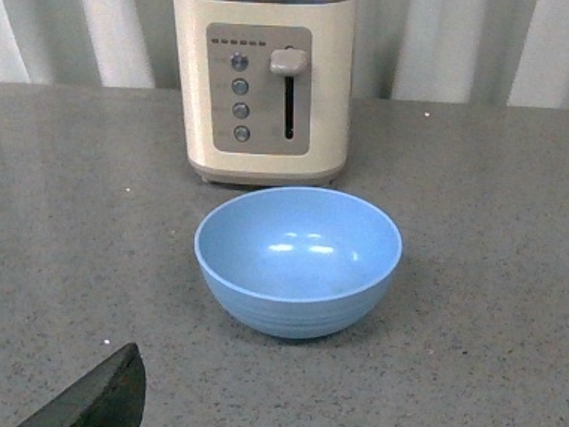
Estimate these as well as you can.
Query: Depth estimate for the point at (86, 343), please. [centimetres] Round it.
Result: ~38 centimetres
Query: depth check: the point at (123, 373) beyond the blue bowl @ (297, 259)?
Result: no
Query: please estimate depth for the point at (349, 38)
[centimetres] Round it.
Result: ~49 centimetres
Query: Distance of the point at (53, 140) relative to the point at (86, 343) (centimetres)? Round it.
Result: ~36 centimetres
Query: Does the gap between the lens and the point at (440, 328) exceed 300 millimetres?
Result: yes
